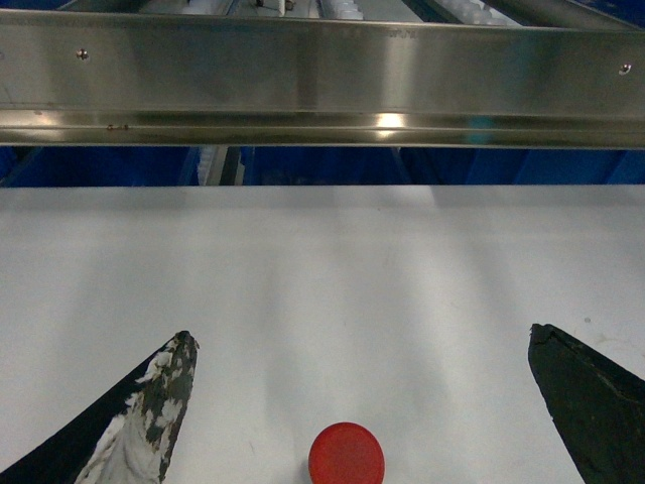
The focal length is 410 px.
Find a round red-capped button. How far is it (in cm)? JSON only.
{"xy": [346, 454], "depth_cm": 19.9}
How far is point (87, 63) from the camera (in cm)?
28.1
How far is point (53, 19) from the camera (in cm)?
26.1
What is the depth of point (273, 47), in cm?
28.3
